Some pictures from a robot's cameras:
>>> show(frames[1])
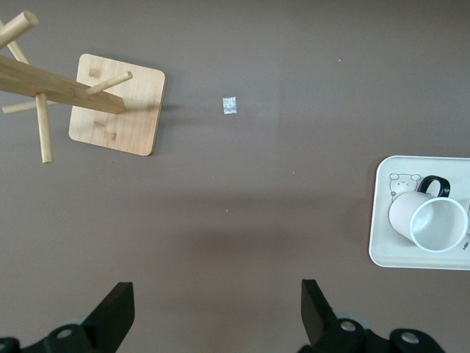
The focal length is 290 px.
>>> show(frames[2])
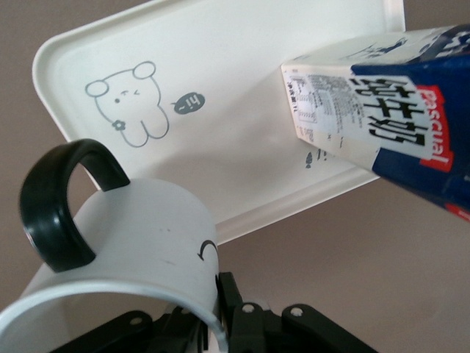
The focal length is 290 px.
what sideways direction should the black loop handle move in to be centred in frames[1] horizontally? left
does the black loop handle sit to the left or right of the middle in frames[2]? left
